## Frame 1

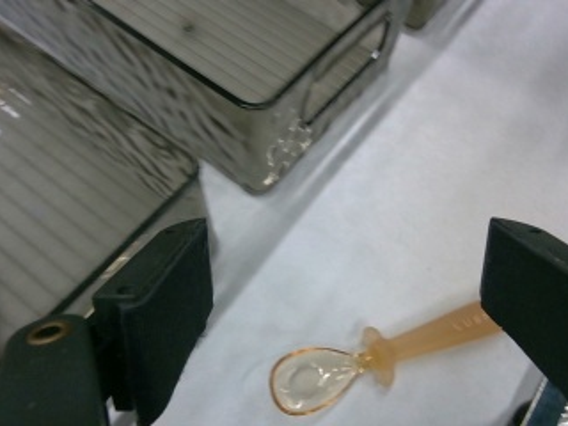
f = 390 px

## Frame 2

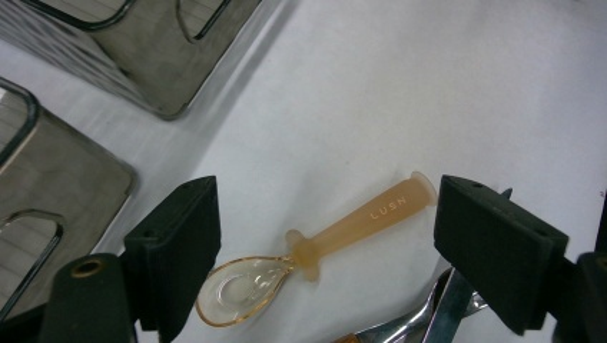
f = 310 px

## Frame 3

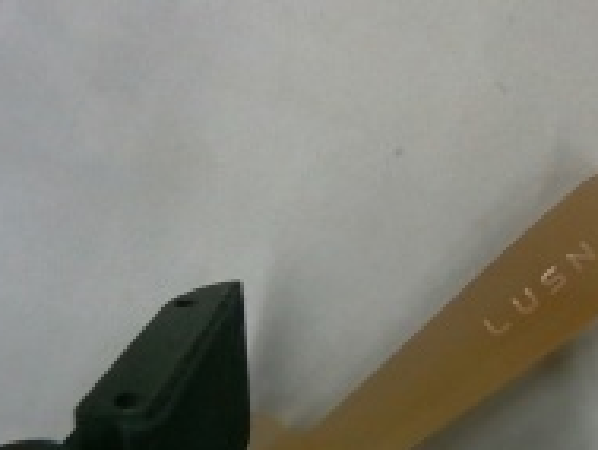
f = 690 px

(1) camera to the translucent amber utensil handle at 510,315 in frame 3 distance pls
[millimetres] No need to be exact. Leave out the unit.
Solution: 99
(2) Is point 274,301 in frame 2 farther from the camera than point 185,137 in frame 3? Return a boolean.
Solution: True
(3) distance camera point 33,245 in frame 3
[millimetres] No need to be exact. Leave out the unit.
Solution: 123
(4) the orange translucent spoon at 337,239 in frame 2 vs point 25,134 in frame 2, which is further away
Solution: orange translucent spoon at 337,239 in frame 2
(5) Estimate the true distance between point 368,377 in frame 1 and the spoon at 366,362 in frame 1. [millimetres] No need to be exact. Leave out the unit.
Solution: 7
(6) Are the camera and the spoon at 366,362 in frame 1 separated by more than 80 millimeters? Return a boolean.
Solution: True
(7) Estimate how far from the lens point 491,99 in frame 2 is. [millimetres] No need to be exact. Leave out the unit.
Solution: 195
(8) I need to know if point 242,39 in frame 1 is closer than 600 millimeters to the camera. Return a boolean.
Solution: True
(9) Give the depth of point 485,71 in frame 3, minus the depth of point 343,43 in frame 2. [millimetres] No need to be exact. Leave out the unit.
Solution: -83
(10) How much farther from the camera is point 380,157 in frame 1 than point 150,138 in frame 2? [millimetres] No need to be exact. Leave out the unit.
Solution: 63
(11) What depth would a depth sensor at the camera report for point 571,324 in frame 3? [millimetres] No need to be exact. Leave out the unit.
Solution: 98
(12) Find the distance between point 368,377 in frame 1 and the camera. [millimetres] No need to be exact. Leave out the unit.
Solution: 182
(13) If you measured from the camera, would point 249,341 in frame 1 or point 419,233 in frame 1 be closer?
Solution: point 249,341 in frame 1
